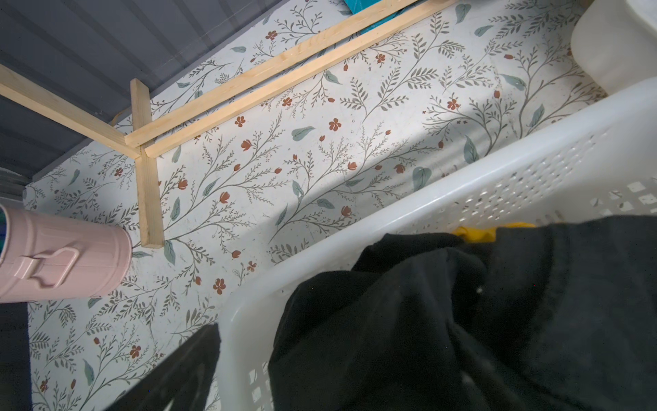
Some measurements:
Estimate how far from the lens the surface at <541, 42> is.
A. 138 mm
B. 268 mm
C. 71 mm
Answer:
B. 268 mm
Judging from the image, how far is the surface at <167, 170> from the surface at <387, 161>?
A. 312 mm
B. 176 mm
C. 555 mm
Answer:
A. 312 mm
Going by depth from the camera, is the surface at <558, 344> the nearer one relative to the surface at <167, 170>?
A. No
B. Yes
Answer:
B. Yes
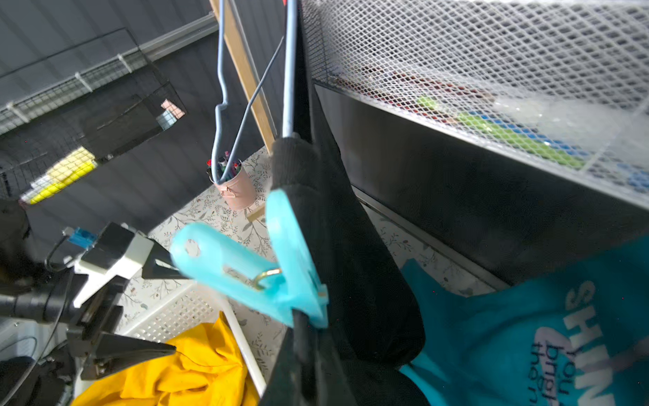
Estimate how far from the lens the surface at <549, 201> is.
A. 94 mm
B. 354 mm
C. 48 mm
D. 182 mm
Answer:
B. 354 mm
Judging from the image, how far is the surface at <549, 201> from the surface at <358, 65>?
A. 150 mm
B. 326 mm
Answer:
B. 326 mm
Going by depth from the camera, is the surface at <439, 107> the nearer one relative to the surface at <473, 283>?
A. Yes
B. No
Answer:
A. Yes
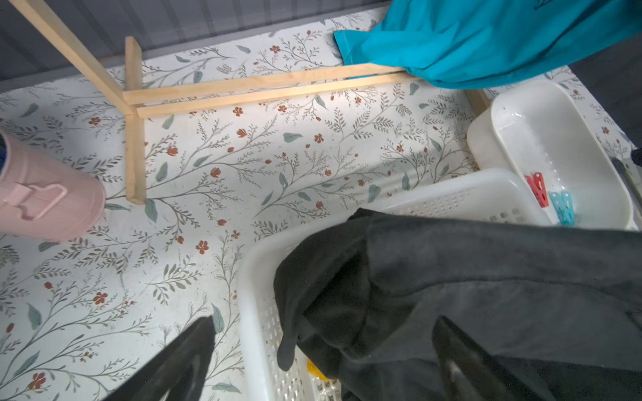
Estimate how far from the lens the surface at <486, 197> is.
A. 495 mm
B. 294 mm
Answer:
B. 294 mm
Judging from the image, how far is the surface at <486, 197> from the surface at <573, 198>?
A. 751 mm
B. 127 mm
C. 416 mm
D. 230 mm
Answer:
D. 230 mm
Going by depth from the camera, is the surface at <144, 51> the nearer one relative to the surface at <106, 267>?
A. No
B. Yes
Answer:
A. No
